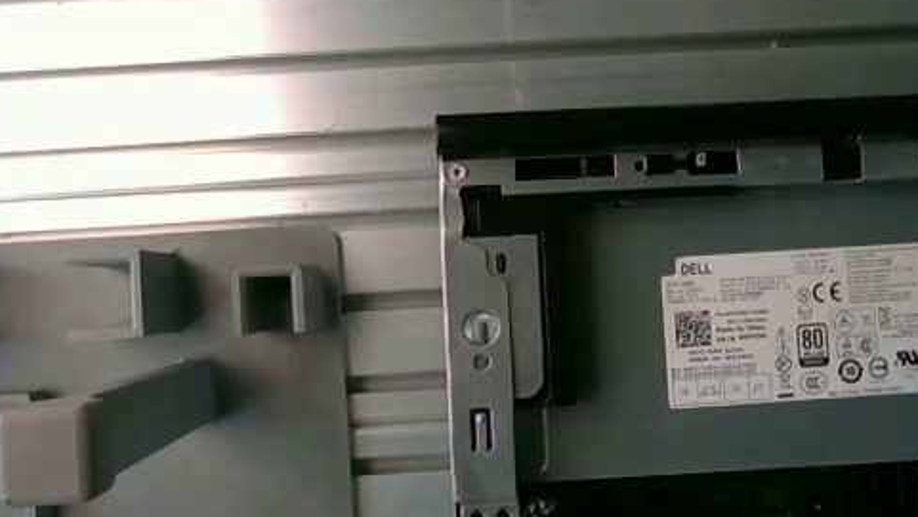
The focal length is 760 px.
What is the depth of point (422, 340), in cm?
36.8
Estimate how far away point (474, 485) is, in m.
0.20
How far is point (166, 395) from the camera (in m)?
0.30
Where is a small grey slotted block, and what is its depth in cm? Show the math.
Position in the image: (275, 298)
Edge pixels: (233, 300), (324, 297)
Span in pixels = sqrt((324 - 233)^2 + (300 - 297)^2) = 91 px
True span: about 4.2 cm
Depth = focal length * true span / span in pixels = 760 * 4.2 / 91 = 35.1 cm
